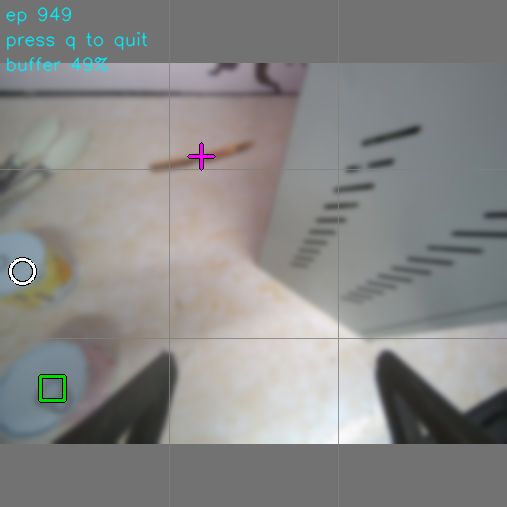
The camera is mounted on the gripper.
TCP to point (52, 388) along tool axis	2.6 inches
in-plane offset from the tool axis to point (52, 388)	left by 8.3 inches and down by 4.7 inches
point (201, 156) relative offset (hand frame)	left by 5.5 inches, up by 1.7 inches and forward by 15.5 inches
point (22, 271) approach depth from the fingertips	5.7 inches
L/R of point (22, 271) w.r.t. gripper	left
